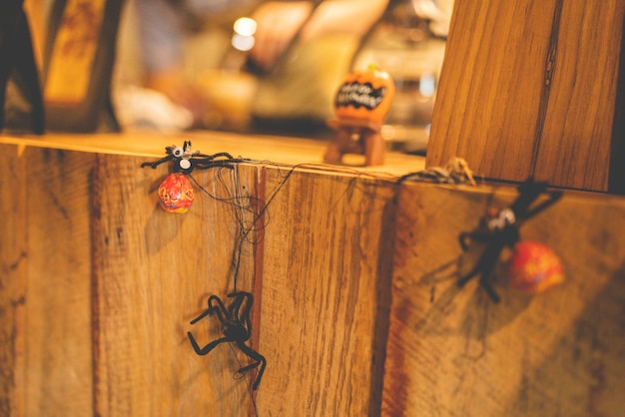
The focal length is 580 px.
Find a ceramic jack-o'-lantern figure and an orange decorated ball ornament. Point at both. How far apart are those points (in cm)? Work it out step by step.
Ceramic jack-o'-lantern figure: at (360, 116), depth ≈ 43.3 cm
Orange decorated ball ornament: at (365, 95), depth ≈ 42.8 cm
Offset in the image plane ≈ 1.5 cm
Depth offset = 43.3 − 42.8 = 0.5 cm
Total distance = √(offset in the image plane² + depth offset²) = √(1.5² + 0.5²) = 1.6 cm
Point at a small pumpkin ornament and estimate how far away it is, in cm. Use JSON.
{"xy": [534, 267], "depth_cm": 30.4}
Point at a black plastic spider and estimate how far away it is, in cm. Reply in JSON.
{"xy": [504, 230], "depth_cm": 31.6}
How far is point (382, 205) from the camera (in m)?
0.36
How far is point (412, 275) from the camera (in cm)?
35.0
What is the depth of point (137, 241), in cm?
41.8
